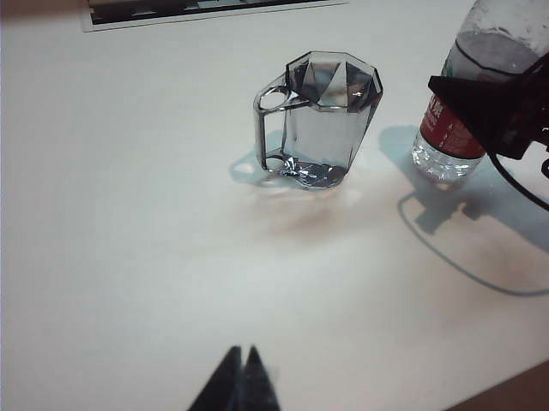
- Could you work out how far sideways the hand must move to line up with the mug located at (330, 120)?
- Estimate: 4.6 centimetres to the right.
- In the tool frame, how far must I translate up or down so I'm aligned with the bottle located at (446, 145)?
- The gripper should go 4.8 centimetres down.
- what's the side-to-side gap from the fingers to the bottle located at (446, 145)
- 16.0 centimetres to the right.
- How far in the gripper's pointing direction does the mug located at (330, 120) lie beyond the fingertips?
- 23.8 centimetres.
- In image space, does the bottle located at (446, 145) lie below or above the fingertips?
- The bottle located at (446, 145) appears above the fingertips in the picture.
